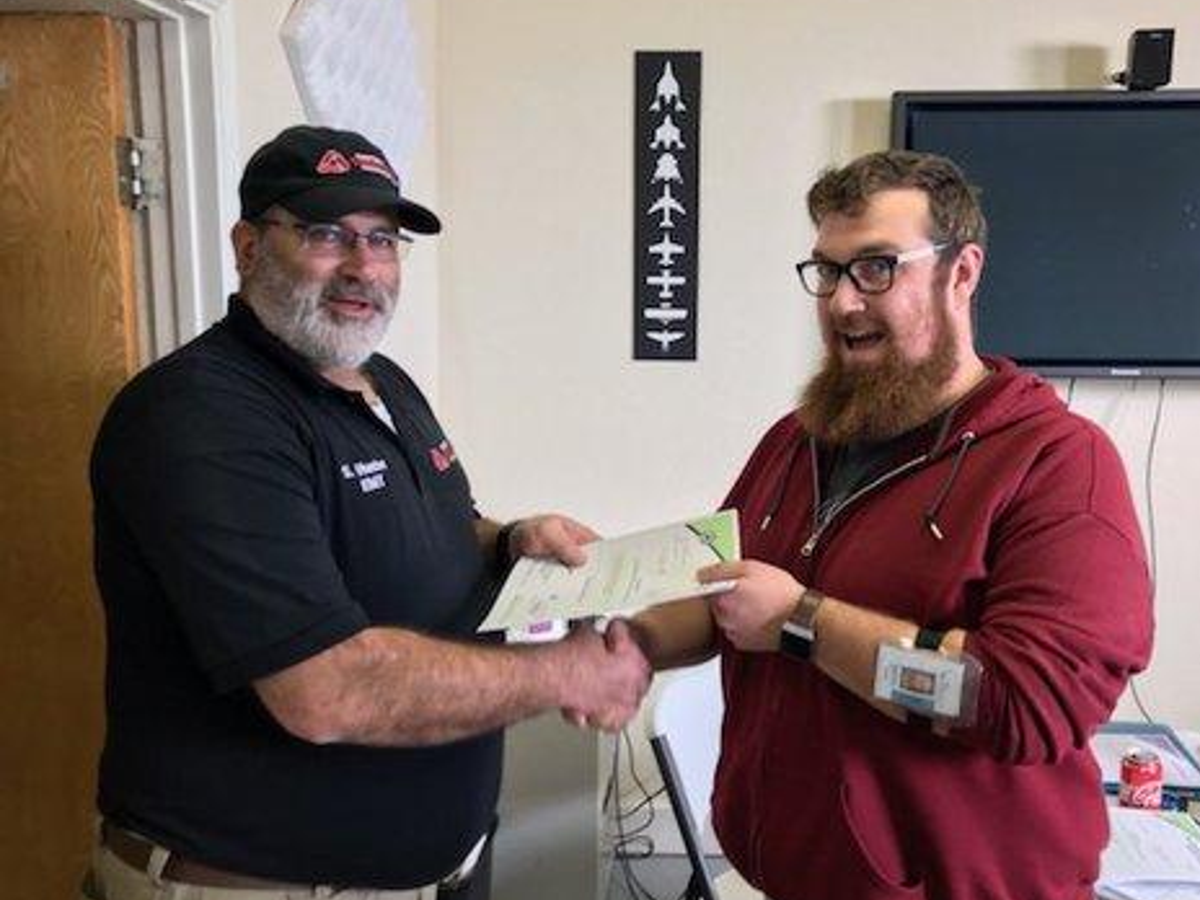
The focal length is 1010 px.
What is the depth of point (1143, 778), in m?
1.81
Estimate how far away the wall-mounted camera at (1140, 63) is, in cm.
252.7
